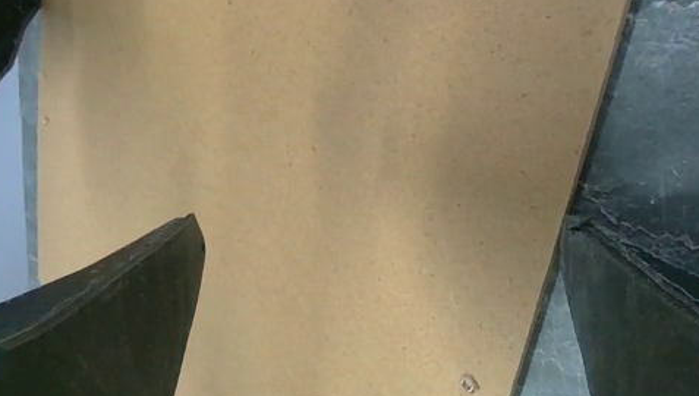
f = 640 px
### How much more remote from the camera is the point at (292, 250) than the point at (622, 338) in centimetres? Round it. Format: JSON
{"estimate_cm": 12}

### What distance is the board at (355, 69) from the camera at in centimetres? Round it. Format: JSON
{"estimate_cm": 19}

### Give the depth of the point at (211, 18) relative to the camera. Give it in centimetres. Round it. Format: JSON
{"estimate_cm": 24}

